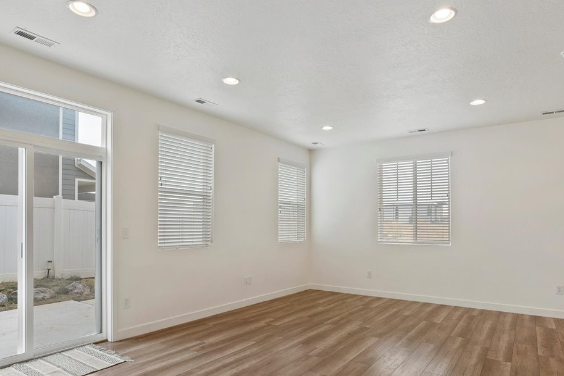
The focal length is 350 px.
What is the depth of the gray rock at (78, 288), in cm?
366.8
